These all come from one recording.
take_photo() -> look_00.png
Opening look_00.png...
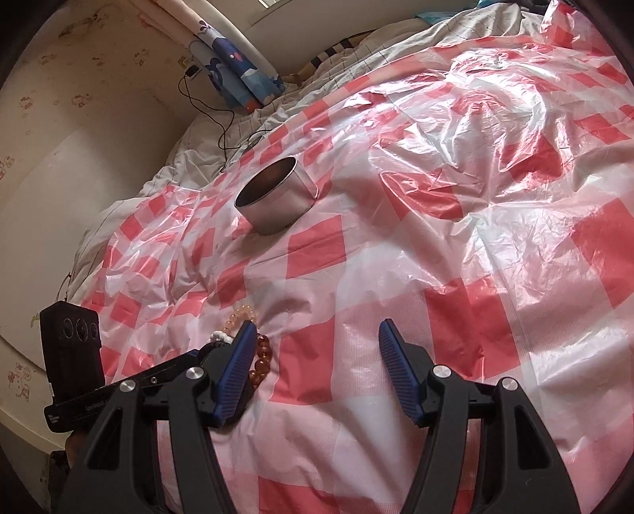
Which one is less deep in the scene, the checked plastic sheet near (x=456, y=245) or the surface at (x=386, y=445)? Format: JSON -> {"estimate": "surface at (x=386, y=445)"}
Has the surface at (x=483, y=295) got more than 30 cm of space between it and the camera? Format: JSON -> {"estimate": false}
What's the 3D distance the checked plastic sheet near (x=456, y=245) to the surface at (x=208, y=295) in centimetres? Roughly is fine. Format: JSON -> {"estimate_cm": 30}
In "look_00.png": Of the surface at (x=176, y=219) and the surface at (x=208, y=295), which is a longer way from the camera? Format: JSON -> {"estimate": "surface at (x=176, y=219)"}
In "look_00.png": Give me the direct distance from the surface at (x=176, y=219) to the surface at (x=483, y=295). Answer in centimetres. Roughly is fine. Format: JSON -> {"estimate_cm": 67}
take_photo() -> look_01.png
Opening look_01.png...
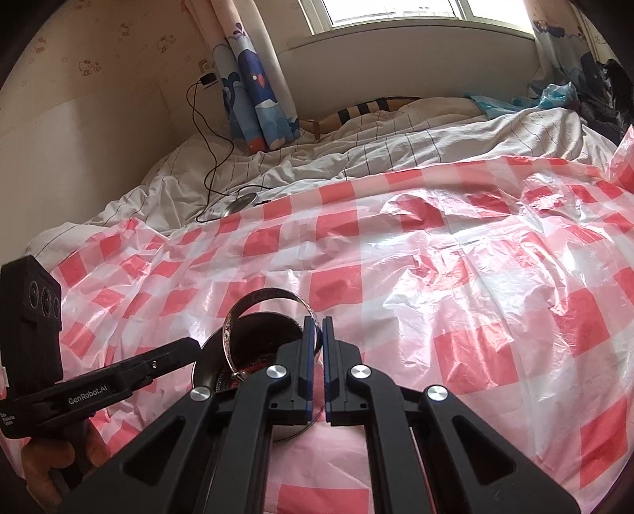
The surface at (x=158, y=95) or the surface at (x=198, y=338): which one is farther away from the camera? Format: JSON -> {"estimate": "surface at (x=158, y=95)"}
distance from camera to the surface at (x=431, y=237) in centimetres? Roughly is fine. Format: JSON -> {"estimate_cm": 27}
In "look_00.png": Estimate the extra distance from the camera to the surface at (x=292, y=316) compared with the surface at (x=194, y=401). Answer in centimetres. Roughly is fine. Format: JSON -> {"estimate_cm": 13}
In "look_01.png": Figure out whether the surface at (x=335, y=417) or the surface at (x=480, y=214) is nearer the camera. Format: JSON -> {"estimate": "surface at (x=335, y=417)"}
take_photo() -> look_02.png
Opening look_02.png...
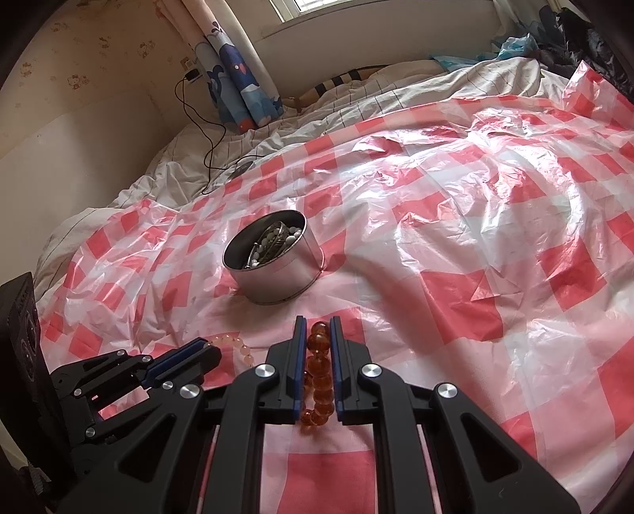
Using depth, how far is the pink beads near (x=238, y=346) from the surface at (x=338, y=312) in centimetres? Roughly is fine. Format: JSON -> {"estimate_cm": 9}
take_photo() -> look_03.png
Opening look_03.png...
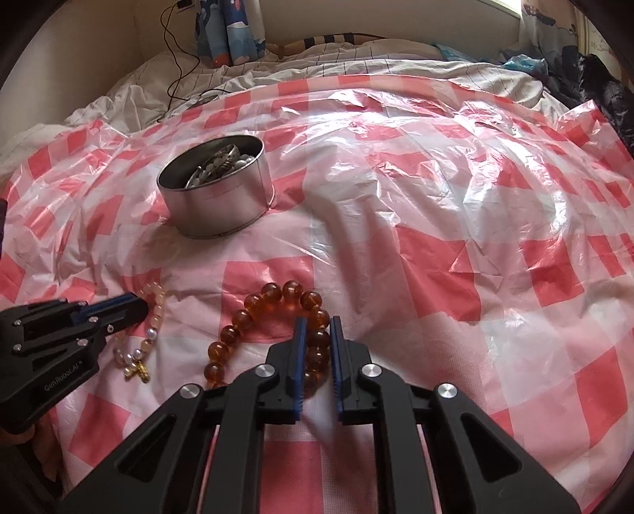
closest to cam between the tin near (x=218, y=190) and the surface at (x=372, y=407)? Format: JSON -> {"estimate": "surface at (x=372, y=407)"}
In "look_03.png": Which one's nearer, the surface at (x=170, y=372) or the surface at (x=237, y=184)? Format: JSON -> {"estimate": "surface at (x=170, y=372)"}
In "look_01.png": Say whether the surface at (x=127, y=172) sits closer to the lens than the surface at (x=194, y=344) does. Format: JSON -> {"estimate": false}
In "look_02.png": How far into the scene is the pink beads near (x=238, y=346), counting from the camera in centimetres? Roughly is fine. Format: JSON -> {"estimate_cm": 20}
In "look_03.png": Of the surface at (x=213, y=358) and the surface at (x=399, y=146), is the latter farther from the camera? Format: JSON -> {"estimate": true}
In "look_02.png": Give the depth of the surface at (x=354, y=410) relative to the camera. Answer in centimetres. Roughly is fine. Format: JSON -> {"estimate_cm": 6}
